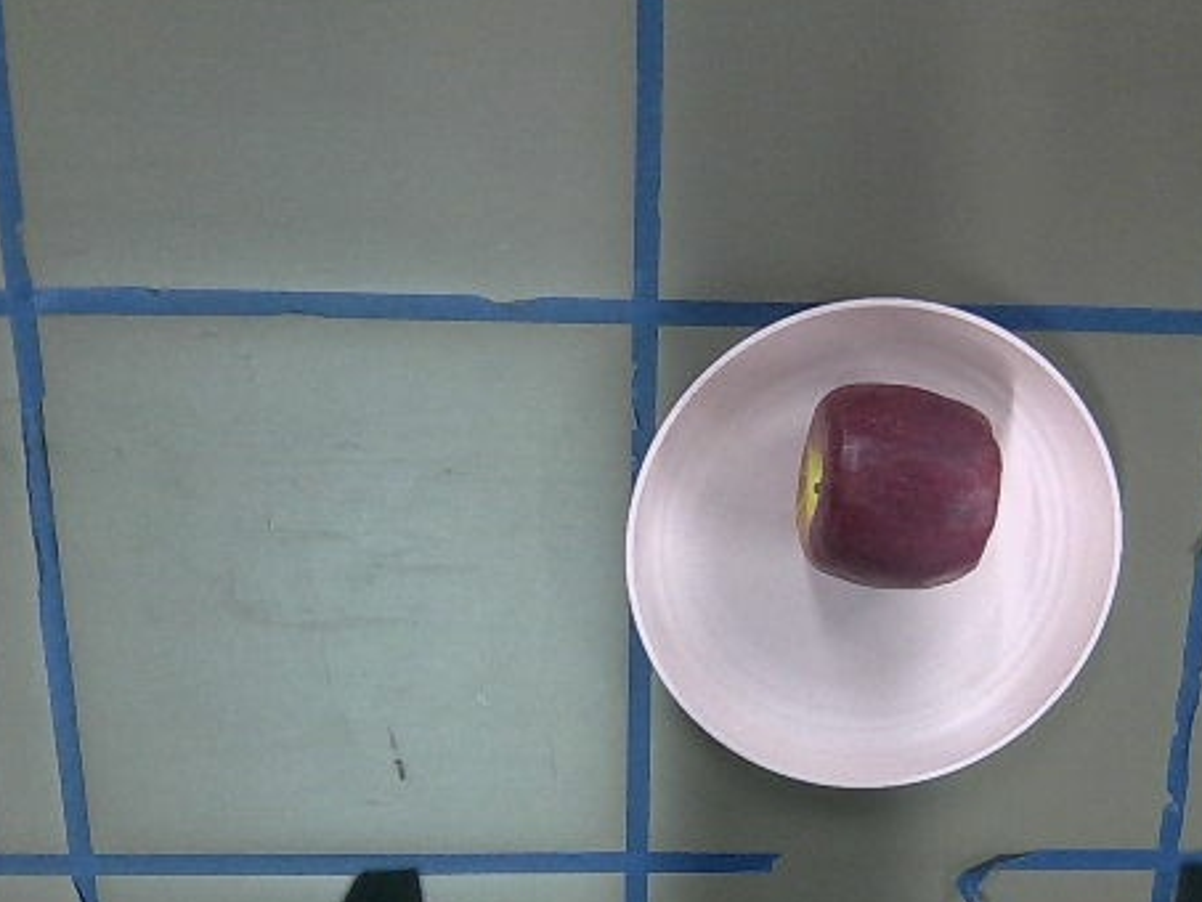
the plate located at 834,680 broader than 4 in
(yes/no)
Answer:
Yes
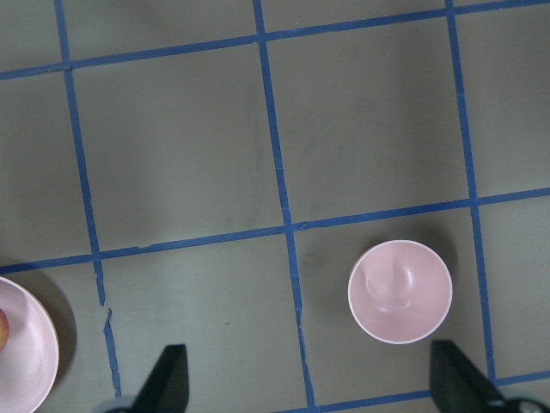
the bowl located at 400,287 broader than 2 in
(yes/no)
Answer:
Yes
